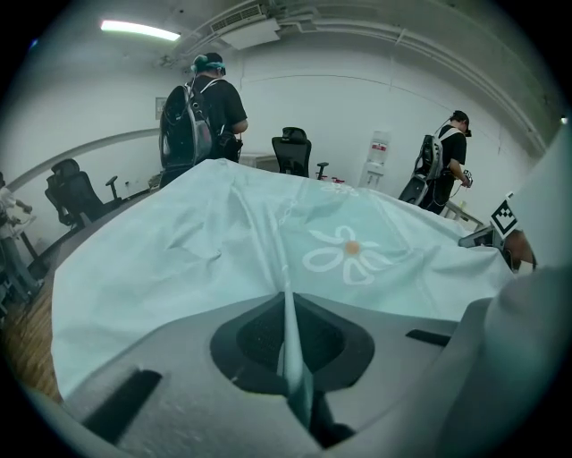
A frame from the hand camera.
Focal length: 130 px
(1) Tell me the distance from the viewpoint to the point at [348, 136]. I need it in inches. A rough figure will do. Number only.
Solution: 68
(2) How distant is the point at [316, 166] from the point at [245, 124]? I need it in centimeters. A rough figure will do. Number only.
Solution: 161
